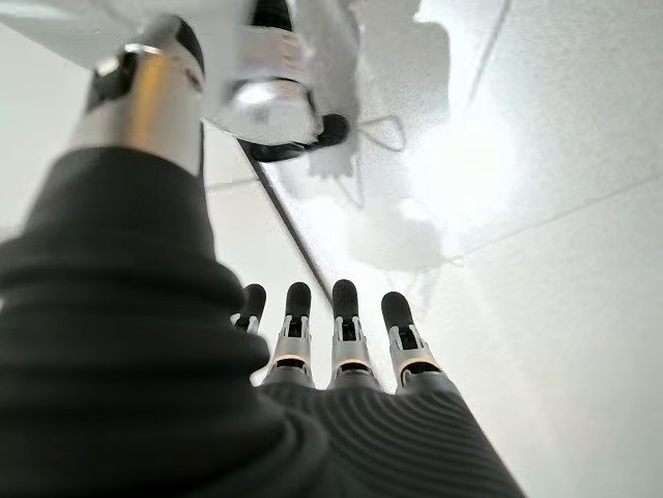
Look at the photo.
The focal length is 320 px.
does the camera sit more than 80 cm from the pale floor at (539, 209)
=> no
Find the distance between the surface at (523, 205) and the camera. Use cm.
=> 49.6 cm
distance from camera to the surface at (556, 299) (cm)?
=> 51.4 cm
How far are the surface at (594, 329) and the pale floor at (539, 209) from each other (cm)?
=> 20.6 cm
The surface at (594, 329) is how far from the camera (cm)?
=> 51.1 cm
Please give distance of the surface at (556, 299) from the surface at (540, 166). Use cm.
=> 20.7 cm
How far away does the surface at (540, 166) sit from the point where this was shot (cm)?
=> 48.0 cm
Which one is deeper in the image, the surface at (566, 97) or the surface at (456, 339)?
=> the surface at (456, 339)
